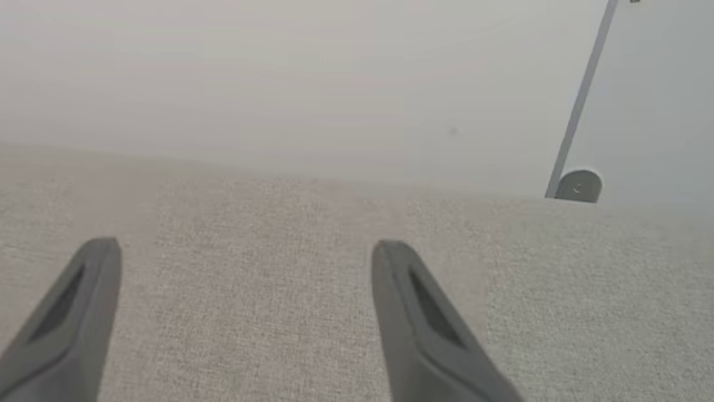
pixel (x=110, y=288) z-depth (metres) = 0.10
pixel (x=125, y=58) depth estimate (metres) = 0.58
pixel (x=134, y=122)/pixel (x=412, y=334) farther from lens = pixel (x=134, y=122)
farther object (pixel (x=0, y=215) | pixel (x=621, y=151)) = pixel (x=621, y=151)
